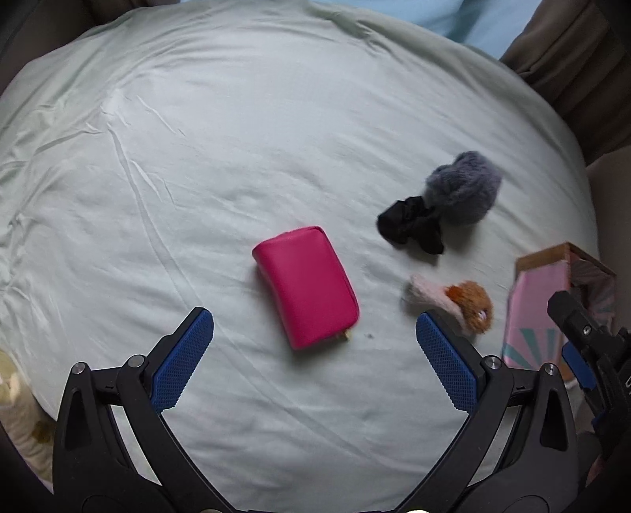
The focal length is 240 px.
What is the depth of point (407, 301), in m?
0.244
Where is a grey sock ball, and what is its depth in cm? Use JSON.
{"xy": [463, 189], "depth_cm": 21.8}
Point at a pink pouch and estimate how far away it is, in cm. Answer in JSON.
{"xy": [299, 262], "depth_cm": 19.9}
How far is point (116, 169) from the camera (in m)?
0.244
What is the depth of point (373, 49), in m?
0.342
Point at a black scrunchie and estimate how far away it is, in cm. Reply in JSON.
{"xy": [406, 219], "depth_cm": 24.4}
